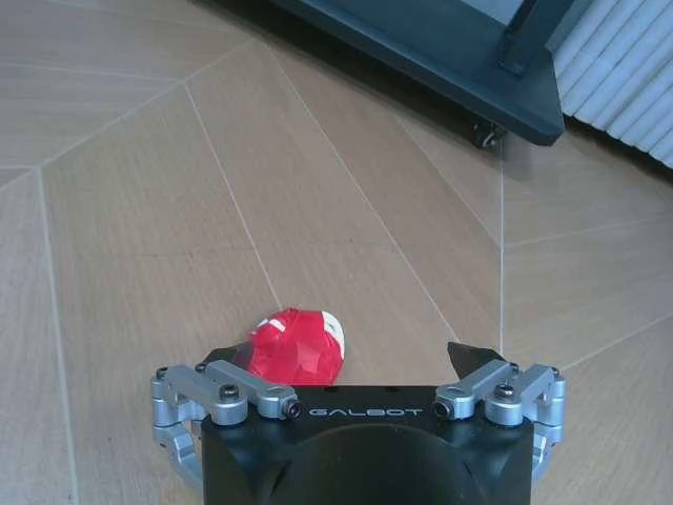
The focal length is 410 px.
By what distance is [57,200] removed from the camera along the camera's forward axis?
301mm

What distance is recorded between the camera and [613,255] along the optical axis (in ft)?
1.795

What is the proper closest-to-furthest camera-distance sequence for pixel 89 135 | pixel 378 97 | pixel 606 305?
pixel 89 135, pixel 606 305, pixel 378 97

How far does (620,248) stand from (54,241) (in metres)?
0.658

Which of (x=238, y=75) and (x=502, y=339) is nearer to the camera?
(x=502, y=339)

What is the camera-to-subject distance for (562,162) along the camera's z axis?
69.0cm

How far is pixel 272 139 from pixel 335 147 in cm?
7.6

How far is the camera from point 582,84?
0.737 metres

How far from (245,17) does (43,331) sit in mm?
555

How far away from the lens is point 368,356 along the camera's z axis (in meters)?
0.312

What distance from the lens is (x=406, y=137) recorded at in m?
0.553

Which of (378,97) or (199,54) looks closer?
(199,54)

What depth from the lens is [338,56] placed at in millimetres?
643

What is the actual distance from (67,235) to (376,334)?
0.238 metres

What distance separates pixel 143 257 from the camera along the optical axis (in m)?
0.297

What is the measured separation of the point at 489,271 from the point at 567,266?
0.436 feet

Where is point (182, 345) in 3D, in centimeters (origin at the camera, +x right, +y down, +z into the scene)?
(-9.7, 5.8, 26.6)

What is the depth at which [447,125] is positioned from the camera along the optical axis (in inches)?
24.48

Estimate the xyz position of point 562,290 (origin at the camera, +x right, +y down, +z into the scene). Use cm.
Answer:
(25.6, 3.9, 45.4)

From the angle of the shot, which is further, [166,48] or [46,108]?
[166,48]

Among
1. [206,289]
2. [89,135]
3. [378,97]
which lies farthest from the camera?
[378,97]

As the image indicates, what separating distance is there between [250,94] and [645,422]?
526mm

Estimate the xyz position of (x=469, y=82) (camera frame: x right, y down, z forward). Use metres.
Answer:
(0.178, -0.223, 0.526)
